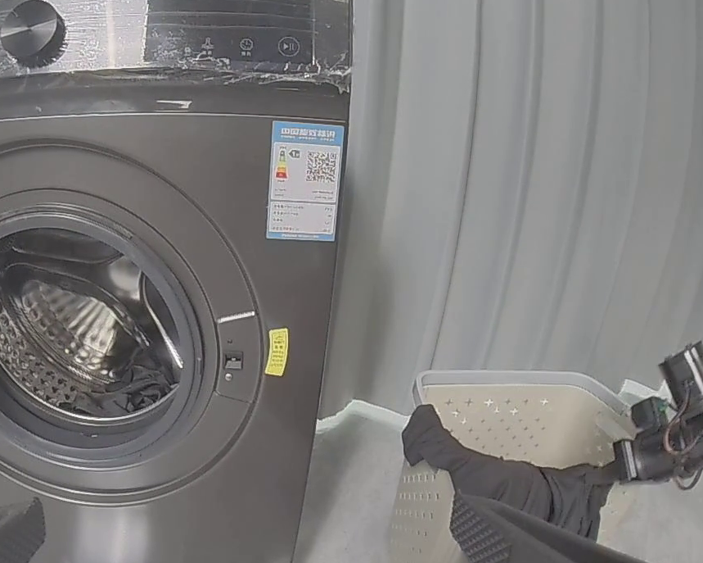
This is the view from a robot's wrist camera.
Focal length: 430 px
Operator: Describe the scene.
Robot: A dark grey front-loading washing machine stands on the left with its drum open and some dark fabric inside. To its right, a cream laundry basket with dark cloth hanging over it sits in front of a pale grey curtain. Parts of robotic grippers are visible near the bottom and right edges.
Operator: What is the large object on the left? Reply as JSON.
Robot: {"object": "washing machine"}
Operator: How far would I have to move to get from the drum near column 84, row 337 to the spot at column 430, row 415 in a straight line? Tell me briefly.
Robot: About 48.9 centimetres apart.
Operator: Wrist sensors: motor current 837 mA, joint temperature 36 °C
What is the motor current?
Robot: 837 mA
